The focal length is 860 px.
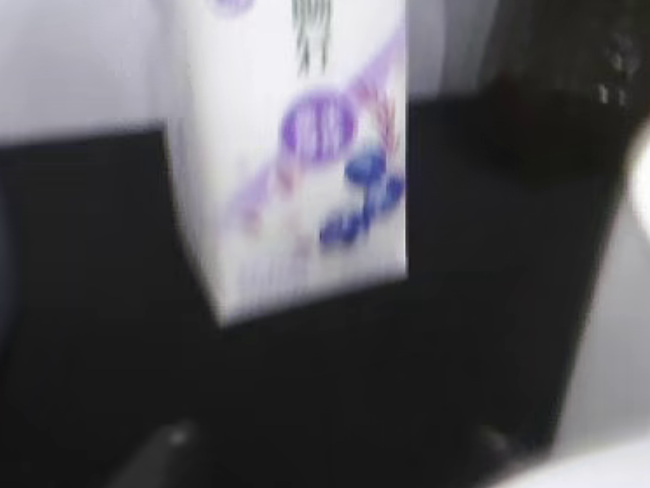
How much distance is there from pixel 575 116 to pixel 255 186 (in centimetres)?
11.7

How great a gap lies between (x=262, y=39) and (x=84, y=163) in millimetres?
128

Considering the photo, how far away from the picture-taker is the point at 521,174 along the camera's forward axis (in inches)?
10.97

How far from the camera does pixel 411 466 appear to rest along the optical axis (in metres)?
0.169

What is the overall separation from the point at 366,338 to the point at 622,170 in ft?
0.398

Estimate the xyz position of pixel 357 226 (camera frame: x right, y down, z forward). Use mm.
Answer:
(8, -4, 219)

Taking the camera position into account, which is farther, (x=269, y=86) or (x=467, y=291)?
(x=467, y=291)

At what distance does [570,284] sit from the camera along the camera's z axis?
0.735 ft

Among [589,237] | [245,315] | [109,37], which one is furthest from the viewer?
[109,37]

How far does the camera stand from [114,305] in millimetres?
220

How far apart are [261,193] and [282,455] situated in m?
0.064

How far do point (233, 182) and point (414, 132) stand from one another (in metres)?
0.123

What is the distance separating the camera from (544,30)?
0.264 meters

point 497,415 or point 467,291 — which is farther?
point 467,291

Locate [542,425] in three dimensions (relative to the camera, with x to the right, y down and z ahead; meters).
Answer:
(0.045, 0.038, 0.179)

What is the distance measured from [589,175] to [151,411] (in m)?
0.164

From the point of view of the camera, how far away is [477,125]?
31.0 cm

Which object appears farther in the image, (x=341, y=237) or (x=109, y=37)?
(x=109, y=37)

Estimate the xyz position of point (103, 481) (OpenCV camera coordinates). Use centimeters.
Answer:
(-4.3, 4.6, 16.6)

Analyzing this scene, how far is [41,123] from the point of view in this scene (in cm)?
31.4

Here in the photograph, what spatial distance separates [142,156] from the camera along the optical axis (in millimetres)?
299

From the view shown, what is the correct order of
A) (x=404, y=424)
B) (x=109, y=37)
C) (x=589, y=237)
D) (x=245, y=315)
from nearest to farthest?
(x=404, y=424), (x=245, y=315), (x=589, y=237), (x=109, y=37)

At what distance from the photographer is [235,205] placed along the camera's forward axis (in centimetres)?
20.4
